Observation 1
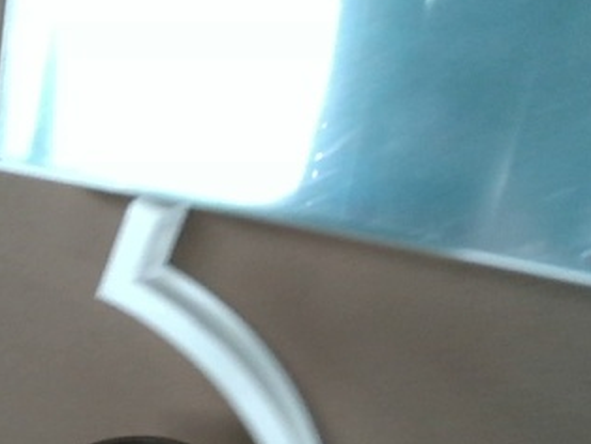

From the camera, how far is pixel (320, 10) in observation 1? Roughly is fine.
About 14 centimetres
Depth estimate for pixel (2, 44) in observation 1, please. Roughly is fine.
About 19 centimetres
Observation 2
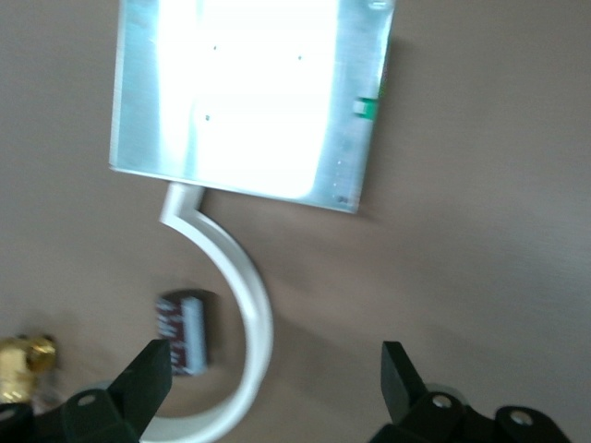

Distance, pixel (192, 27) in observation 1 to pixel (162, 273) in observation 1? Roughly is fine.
About 6 centimetres
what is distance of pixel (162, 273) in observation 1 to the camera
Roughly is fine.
About 18 centimetres
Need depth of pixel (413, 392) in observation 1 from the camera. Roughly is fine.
About 19 centimetres
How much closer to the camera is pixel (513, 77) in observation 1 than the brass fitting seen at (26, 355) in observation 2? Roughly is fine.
10 centimetres
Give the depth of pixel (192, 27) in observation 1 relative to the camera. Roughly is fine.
About 15 centimetres
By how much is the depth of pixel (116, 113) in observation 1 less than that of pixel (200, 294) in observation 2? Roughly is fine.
8 centimetres
